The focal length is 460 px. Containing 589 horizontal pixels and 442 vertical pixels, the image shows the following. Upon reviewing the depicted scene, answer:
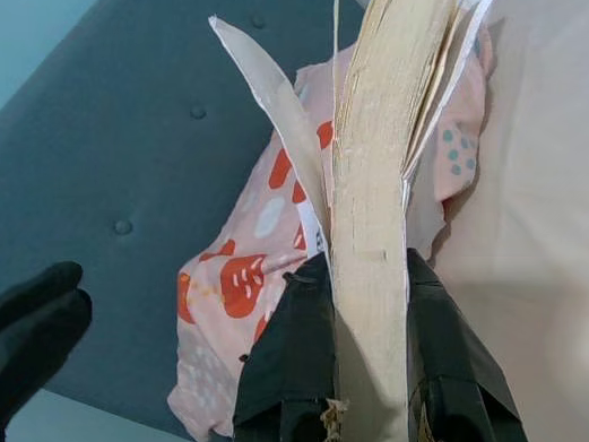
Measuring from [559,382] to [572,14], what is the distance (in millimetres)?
439

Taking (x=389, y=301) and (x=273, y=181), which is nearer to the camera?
(x=389, y=301)

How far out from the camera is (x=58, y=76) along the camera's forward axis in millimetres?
662

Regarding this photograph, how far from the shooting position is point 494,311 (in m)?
0.412

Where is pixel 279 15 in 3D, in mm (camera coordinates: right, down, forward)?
(-26, -374, 829)

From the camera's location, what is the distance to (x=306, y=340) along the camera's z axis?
71 millimetres

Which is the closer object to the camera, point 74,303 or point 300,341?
point 300,341

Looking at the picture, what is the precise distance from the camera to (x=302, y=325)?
7.4cm

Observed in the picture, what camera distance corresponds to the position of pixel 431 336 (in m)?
0.071

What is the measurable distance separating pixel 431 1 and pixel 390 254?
66 millimetres

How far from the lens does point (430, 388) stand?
6.6 centimetres

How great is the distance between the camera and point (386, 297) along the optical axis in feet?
0.271

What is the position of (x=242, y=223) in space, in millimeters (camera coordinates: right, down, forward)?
(-69, 3, 618)

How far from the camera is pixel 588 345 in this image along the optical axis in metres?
0.328

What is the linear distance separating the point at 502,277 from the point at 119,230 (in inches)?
19.95

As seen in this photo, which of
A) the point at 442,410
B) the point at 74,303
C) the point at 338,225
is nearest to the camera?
the point at 442,410

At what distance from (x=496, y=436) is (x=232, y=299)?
0.492 m

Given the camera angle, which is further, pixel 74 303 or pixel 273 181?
pixel 273 181

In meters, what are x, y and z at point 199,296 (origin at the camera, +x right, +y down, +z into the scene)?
(-0.115, 0.092, 0.567)

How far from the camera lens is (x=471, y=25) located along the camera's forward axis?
107 millimetres

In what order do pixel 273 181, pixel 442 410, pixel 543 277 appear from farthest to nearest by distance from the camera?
1. pixel 273 181
2. pixel 543 277
3. pixel 442 410

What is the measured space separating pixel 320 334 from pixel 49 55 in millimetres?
728

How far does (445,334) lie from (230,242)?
55.3cm
